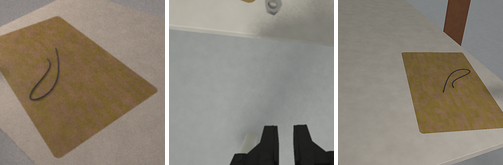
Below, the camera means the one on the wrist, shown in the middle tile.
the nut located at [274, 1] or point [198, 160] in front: The nut located at [274, 1]
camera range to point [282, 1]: 0.29 metres
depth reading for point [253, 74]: 1.23 metres
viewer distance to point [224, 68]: 1.25 metres
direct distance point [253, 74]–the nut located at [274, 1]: 0.95 metres
